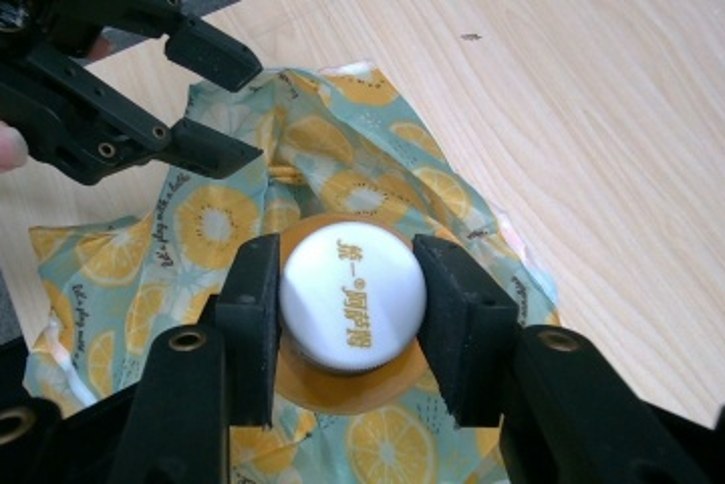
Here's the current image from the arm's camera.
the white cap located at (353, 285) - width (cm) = 3.0
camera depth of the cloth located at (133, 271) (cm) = 22.1
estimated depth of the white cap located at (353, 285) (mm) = 91
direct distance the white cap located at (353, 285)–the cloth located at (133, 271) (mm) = 164
